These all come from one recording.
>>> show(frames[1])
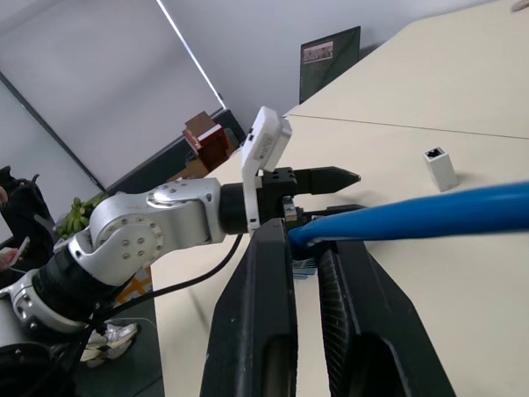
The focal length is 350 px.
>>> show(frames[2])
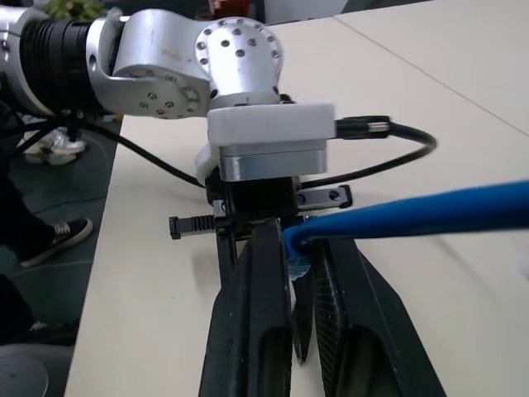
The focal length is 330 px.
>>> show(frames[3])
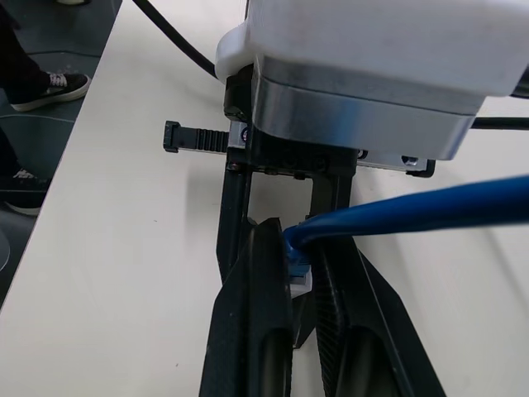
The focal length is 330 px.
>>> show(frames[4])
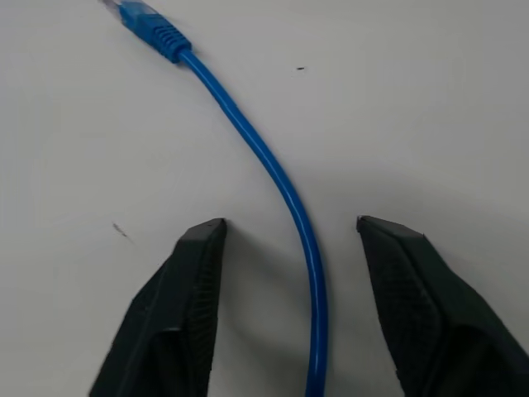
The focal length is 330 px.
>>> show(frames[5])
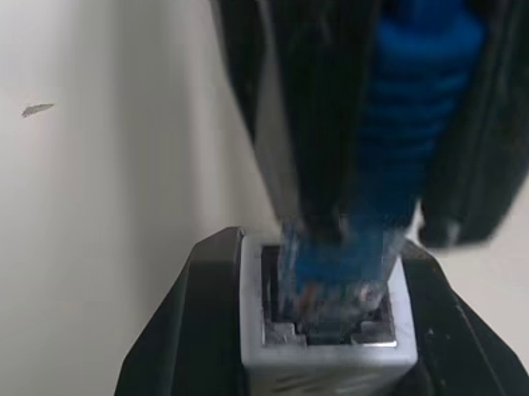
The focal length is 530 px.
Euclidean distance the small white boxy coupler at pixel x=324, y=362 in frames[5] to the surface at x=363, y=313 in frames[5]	0.3 inches
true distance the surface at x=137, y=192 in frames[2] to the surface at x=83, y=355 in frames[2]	5.4 inches
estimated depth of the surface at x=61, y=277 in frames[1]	11.8 inches
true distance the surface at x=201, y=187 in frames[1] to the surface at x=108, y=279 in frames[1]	4.6 inches
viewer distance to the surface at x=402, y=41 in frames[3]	2.2 inches
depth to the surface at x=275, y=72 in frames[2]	8.0 inches
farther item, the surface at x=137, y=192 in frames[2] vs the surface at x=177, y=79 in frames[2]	the surface at x=137, y=192 in frames[2]
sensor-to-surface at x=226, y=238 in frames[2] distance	6.9 inches
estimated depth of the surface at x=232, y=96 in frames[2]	7.3 inches
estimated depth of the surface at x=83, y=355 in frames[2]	7.5 inches
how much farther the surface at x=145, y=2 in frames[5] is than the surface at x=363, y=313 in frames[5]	3.1 inches
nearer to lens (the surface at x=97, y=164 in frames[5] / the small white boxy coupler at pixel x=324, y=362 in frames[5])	the small white boxy coupler at pixel x=324, y=362 in frames[5]
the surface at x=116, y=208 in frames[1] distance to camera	11.7 inches
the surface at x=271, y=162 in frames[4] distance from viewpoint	4.0 inches
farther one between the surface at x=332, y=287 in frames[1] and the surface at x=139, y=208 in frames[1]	the surface at x=139, y=208 in frames[1]
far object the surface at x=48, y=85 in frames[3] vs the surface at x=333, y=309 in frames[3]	the surface at x=48, y=85 in frames[3]
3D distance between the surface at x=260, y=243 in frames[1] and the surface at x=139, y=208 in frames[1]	9.8 inches
